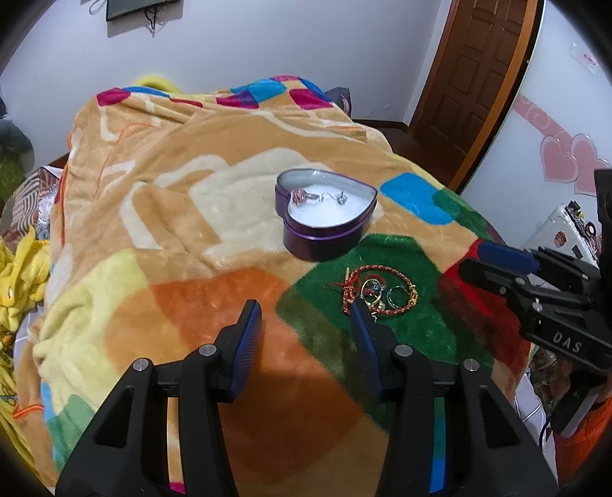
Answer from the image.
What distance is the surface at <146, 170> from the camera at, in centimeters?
24.3 cm
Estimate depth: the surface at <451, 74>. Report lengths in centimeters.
123.3 cm
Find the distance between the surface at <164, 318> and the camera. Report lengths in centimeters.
12.0 cm
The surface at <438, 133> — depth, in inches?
63.6 in
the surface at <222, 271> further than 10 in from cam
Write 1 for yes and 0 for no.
0
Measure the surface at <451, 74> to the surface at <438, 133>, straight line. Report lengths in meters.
0.564 m
